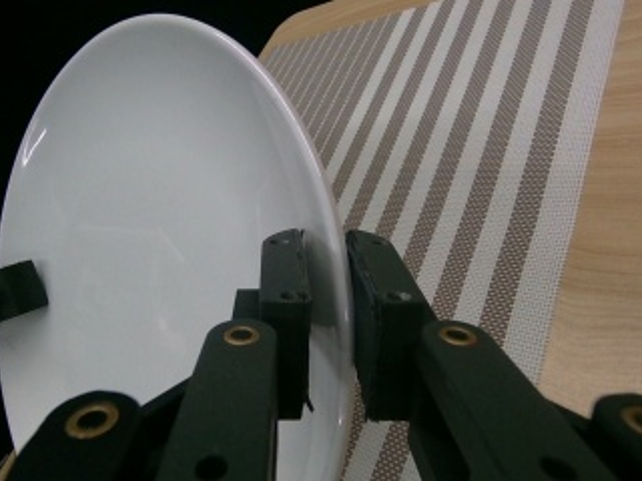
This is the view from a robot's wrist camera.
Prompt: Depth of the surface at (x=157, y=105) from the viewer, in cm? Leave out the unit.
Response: 16.1

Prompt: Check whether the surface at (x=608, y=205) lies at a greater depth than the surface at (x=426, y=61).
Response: no

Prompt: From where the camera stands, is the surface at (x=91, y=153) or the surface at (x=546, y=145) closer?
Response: surface at (x=91, y=153)

